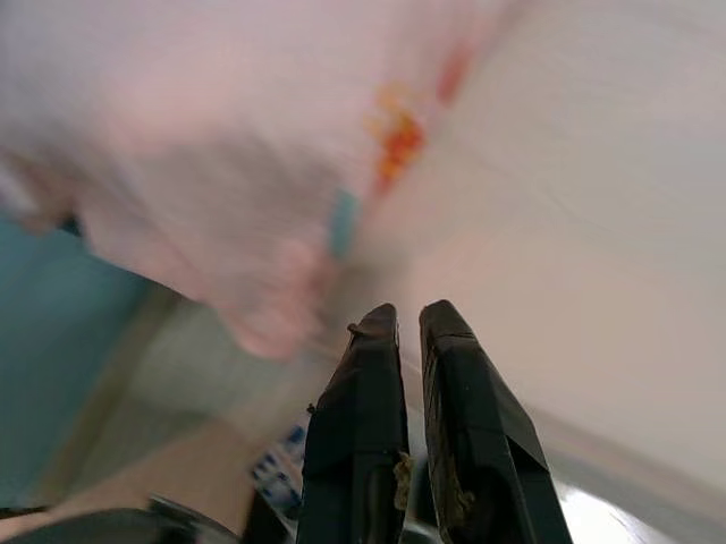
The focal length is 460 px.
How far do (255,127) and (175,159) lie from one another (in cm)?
4.3

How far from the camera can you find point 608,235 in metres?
0.226

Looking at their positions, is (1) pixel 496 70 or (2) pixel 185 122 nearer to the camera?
(2) pixel 185 122

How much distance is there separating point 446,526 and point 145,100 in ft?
0.631

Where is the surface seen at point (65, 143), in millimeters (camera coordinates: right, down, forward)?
(-138, -58, 215)

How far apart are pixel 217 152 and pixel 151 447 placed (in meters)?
0.796

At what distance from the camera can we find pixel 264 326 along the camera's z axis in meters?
0.281

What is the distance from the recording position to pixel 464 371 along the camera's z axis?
0.075 m

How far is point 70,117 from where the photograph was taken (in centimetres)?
20.2

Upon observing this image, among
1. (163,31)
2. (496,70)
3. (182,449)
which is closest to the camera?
(163,31)

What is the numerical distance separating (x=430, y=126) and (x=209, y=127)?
0.129 m

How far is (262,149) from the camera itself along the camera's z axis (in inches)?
8.03

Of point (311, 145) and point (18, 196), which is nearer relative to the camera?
point (311, 145)

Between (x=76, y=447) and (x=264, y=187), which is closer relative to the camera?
(x=264, y=187)

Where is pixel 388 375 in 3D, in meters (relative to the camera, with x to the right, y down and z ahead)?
(0.004, 0.017, 0.075)

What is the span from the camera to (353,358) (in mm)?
79

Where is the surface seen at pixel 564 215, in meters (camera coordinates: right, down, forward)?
(0.103, -0.027, 0.235)

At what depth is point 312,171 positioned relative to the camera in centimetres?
22.0

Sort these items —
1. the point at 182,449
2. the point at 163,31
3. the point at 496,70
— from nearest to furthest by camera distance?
the point at 163,31 → the point at 496,70 → the point at 182,449

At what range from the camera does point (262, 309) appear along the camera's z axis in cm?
27.2

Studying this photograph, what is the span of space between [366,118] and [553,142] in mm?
104

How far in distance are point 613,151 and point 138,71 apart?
0.744 ft

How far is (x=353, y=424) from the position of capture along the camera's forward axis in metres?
0.067
